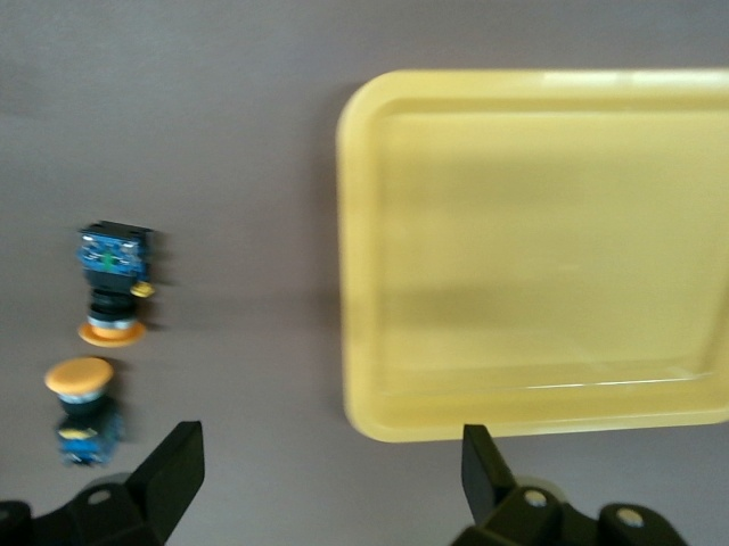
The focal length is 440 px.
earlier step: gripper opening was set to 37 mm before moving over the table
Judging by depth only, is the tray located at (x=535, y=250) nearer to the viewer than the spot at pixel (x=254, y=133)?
No
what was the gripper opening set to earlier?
37 mm
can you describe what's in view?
an empty yellow tray takes up most of the right side. two small blue and black parts with round orange ends are on the left, and the black gripper fingers poke in from the bottom.
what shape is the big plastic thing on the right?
a rectangle with rounded corners
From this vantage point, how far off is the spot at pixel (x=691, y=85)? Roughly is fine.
27 cm
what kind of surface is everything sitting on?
a plain grey flat surface
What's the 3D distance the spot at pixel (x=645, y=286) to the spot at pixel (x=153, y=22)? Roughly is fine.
38 cm
